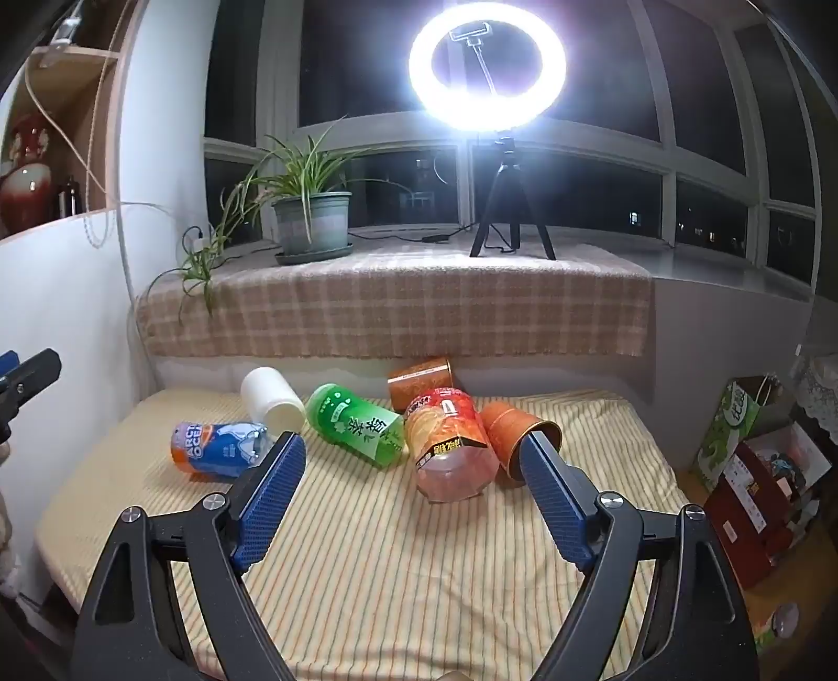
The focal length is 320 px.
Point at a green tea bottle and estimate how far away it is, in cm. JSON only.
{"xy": [367, 429], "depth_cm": 32.0}
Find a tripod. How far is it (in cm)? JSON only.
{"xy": [510, 173], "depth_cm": 41.1}
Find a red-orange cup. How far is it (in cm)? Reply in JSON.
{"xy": [507, 424], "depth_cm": 30.1}
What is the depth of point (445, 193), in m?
1.04
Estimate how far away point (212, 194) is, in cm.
71.3
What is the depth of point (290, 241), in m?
0.49
